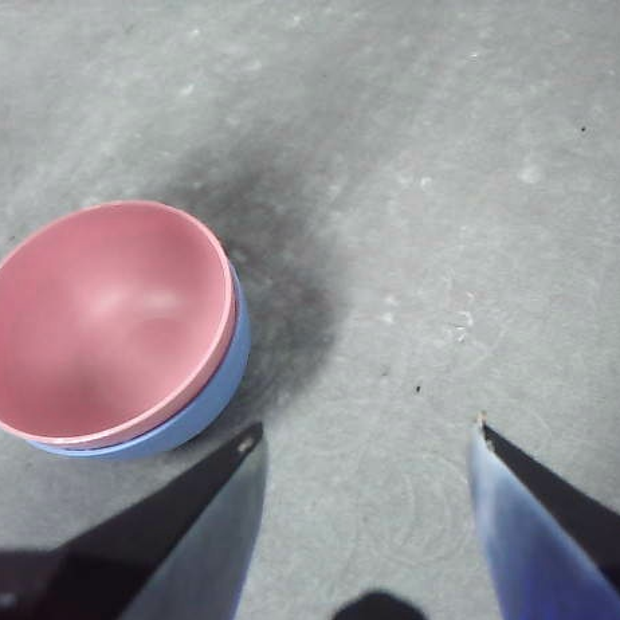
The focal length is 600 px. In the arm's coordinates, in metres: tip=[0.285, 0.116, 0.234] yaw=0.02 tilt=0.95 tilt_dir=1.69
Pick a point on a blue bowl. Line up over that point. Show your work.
Blue bowl: at (192, 419)
Where the gripper would land: (417, 598)
Offset right in the picture ≈ -0.111 m
Offset up in the picture ≈ 0.076 m
Picture right, in the arm's axes = (cos(yaw), sin(yaw)) = (cos(0.02), sin(0.02)) = (1.000, 0.020)
Picture up, in the arm's axes = (-sin(yaw), cos(yaw)) = (-0.020, 1.000)
Move = offset right * picture right + offset up * picture up = -0.111 * (1.000, 0.020) + 0.076 * (-0.020, 1.000) = (-0.113, 0.074) m
Target = tip + move = (0.285, 0.116) + (-0.113, 0.074) = (0.172, 0.190) m
Length of the move = sqrt((-0.113)^2 + 0.074^2) = 0.135 m
Lined up before moving (within 0.02 m)? 0.135 >= 0.02, so no
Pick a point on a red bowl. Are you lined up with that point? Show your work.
Red bowl: at (99, 325)
Where the gripper would land: (417, 598)
Offset right in the picture ≈ -0.204 m
Offset up in the picture ≈ 0.163 m
Picture right, in the arm's axes = (cos(yaw), sin(yaw)) = (cos(0.02), sin(0.02)) = (1.000, 0.020)
Picture up, in the arm's axes = (-sin(yaw), cos(yaw)) = (-0.020, 1.000)
Move = offset right * picture right + offset up * picture up = -0.204 * (1.000, 0.020) + 0.163 * (-0.020, 1.000) = (-0.207, 0.159) m
Target = tip + move = (0.285, 0.116) + (-0.207, 0.159) = (0.078, 0.275) m
Length of the move = sqrt((-0.207)^2 + 0.159^2) = 0.261 m
Lined up (within 0.02 m)? 0.261 >= 0.02, so no
